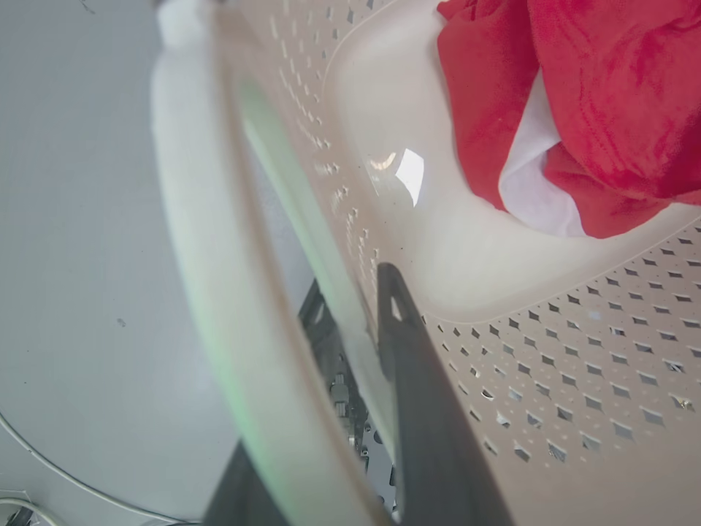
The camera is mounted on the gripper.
**Question:** Checking: how far is the spot at (516, 186) from my camera right now, in meters?
**Answer:** ~0.211 metres

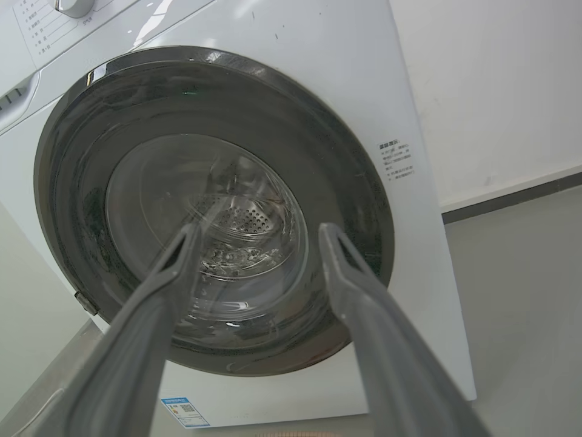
**Question:** Checking: how far is the spot at (219, 420) from my camera right now, in meters?
**Answer:** ~0.645 metres

